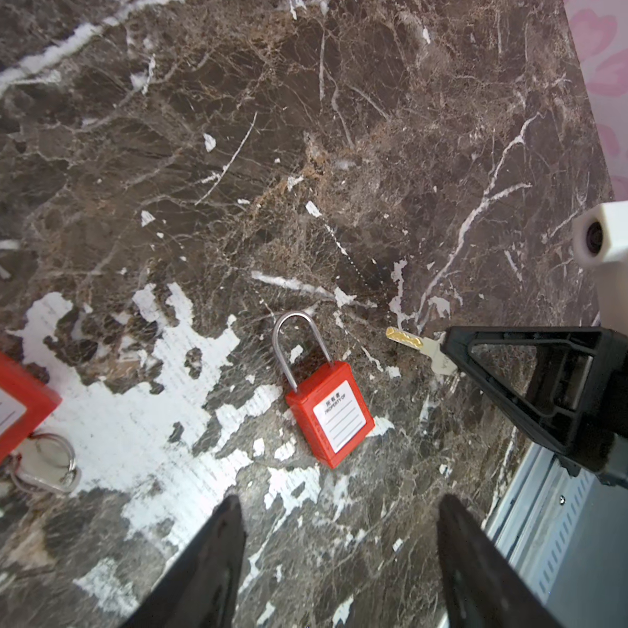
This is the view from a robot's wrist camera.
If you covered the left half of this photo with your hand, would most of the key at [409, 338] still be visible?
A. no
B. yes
B. yes

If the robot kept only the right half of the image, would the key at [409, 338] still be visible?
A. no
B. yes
B. yes

